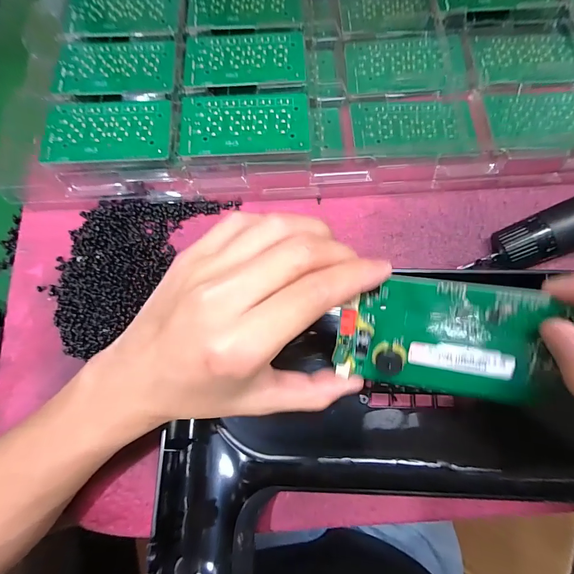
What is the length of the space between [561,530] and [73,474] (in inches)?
23.58

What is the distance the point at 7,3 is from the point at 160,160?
30.1cm

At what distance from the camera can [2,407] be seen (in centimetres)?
25.7

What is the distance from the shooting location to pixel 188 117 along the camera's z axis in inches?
11.17

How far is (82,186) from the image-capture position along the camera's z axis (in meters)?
0.281

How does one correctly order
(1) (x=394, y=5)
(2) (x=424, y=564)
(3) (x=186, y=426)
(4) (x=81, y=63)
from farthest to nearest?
(2) (x=424, y=564)
(1) (x=394, y=5)
(4) (x=81, y=63)
(3) (x=186, y=426)

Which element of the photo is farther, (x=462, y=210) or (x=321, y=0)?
(x=321, y=0)

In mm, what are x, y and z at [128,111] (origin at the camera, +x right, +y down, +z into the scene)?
(-135, -149, 289)

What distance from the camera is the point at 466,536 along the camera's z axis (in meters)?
0.529

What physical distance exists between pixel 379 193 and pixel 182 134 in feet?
0.561

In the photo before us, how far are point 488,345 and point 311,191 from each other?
0.598ft

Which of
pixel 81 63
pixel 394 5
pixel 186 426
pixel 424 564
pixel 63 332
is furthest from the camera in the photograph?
pixel 424 564

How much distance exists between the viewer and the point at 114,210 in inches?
11.26

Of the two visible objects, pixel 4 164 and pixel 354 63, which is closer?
pixel 4 164

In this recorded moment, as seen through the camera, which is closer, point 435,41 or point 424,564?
point 435,41

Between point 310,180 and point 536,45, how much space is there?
254mm

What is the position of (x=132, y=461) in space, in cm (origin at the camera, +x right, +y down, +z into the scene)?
(-11.2, 12.6, 24.7)

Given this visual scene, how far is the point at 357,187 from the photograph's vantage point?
11.37 inches

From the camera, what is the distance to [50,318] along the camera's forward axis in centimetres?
27.1

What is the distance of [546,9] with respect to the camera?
308mm

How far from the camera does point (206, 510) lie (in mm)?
228

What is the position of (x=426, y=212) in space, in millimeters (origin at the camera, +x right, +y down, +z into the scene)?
(116, -62, 285)

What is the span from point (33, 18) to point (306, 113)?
0.272m
